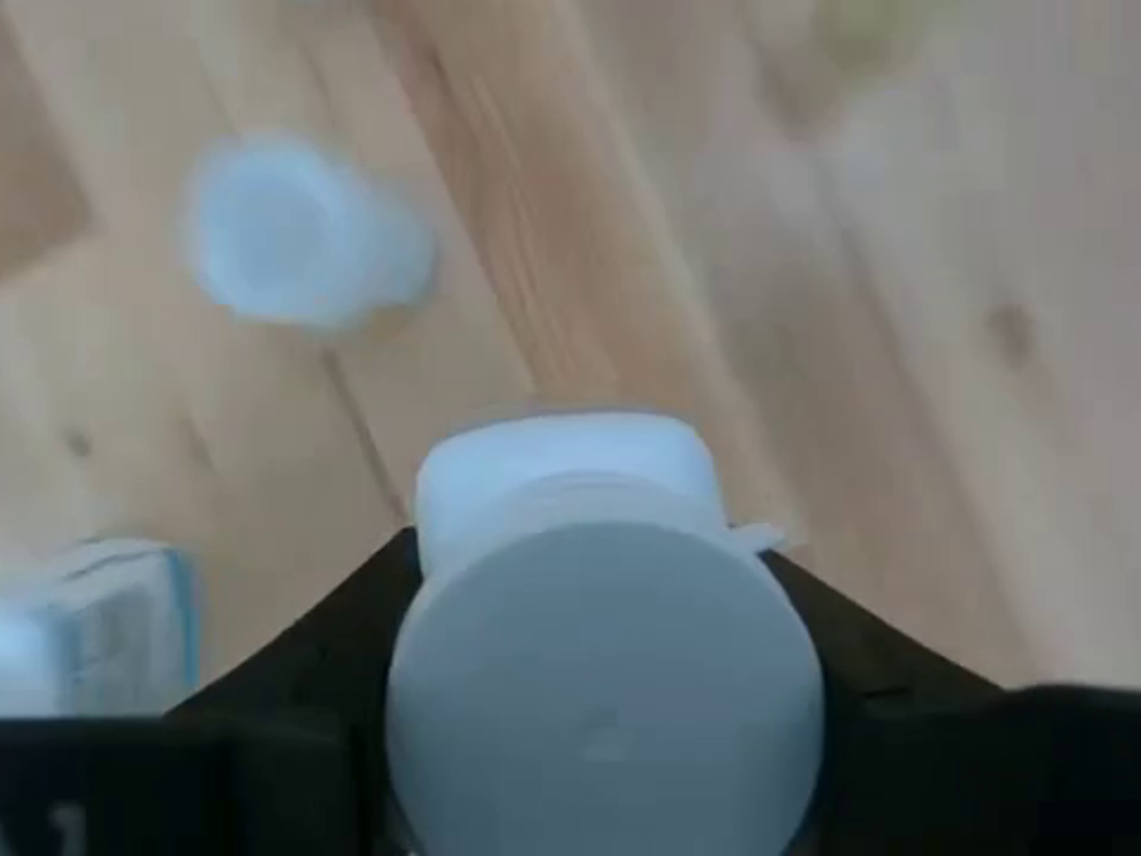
Question: Width across the white cap near (310, 246), please. (Unit: cm) No need to be exact. Tell me briefly.
Answer: Edge to edge, the white cap near (310, 246) spans 3 cm.

Question: Of the two, the small whitish bottle near (67, 640) and the white cap near (310, 246), which is closest to the camera? Answer in a sentence.
Answer: Looking at the small whitish bottle near (67, 640) and the white cap near (310, 246), the camera sits closer to the white cap.

